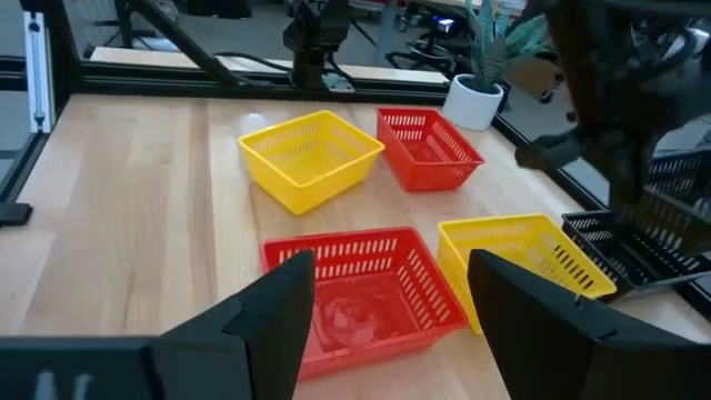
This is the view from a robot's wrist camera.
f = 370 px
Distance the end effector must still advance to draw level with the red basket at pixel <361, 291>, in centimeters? 20.4 centimeters
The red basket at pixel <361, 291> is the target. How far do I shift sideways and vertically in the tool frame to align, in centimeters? 0.8 centimeters to the left / 14.9 centimeters down
